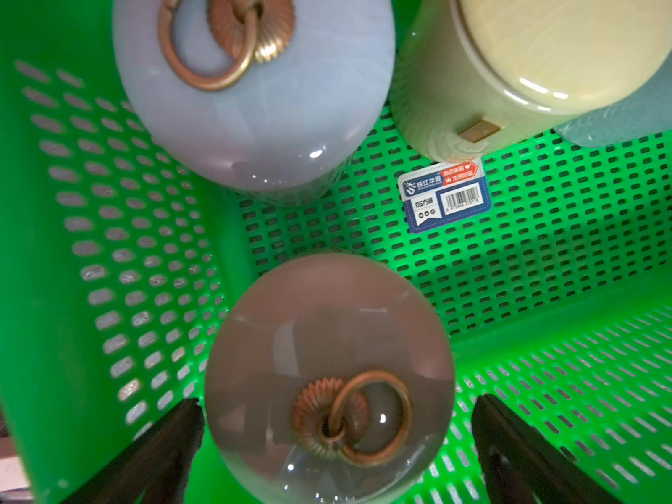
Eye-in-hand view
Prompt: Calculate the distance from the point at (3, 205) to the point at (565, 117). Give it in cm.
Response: approx. 16.9 cm

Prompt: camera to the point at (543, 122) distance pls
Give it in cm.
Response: approx. 10.2 cm

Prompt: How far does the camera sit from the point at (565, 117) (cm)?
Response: approx. 9.8 cm

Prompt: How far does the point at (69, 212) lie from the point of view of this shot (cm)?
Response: approx. 8.5 cm

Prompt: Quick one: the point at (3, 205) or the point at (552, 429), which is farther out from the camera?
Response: the point at (552, 429)

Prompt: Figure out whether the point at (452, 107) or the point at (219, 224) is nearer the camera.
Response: the point at (452, 107)

